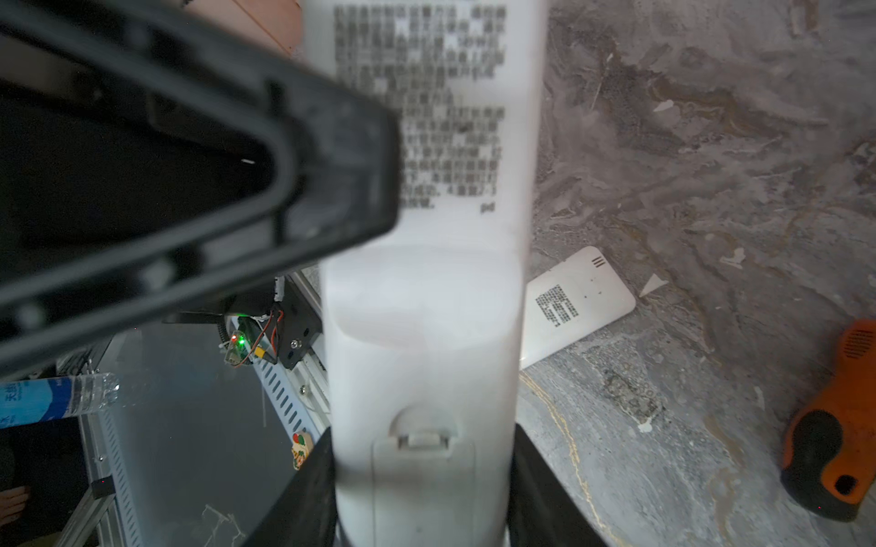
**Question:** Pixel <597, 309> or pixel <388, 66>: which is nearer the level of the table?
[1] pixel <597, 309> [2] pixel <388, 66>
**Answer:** 1

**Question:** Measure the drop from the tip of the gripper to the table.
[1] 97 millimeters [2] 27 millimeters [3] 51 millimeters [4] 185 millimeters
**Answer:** 4

